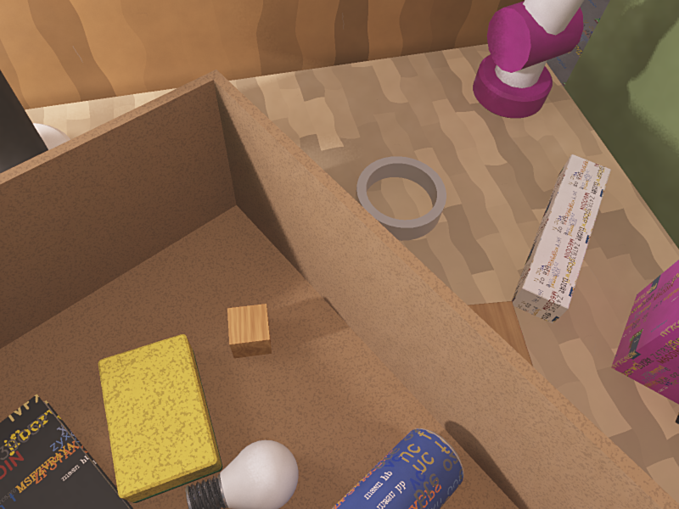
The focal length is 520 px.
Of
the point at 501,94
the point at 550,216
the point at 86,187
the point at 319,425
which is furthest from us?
the point at 501,94

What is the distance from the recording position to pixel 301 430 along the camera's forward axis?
0.44 m

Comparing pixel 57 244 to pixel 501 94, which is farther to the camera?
pixel 501 94

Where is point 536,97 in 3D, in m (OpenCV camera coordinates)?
(0.237, -0.189, 0.630)

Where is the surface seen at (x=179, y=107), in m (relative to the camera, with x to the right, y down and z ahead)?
(-0.126, -0.116, 0.413)

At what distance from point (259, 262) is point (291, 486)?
21.9cm

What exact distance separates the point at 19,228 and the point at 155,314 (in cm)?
14.2

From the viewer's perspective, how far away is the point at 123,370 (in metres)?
0.42

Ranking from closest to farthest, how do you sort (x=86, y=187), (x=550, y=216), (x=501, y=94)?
(x=86, y=187)
(x=550, y=216)
(x=501, y=94)

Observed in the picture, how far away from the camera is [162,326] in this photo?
1.588 ft

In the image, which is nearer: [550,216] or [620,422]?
[620,422]

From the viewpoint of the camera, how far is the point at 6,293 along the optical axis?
42.4 cm

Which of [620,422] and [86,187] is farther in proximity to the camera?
[620,422]

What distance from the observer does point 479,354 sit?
330 millimetres

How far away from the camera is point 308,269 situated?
0.49 meters

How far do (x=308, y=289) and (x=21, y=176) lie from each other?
0.26 meters

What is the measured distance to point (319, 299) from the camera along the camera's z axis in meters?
0.51

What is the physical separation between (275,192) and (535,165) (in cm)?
33.6

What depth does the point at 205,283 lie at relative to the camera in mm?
509

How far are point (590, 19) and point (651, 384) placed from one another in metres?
1.92

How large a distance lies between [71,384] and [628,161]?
76.9 centimetres

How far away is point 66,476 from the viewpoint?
1.302ft

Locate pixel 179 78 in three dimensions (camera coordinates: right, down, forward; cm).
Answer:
(-19.9, -21.9, 65.1)
